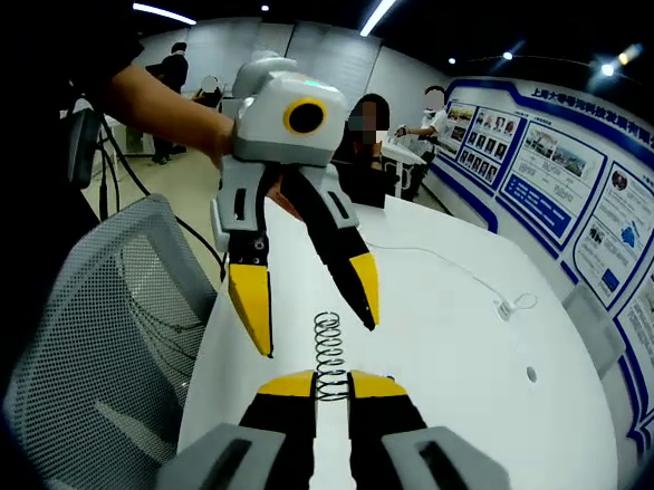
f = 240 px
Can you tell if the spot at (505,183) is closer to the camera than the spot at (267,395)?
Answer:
no
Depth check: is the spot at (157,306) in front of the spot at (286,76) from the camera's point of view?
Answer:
no
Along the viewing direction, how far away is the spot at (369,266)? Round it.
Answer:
15 cm
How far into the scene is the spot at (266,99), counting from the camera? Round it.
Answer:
12 cm
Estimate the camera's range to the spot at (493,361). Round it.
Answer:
31 cm
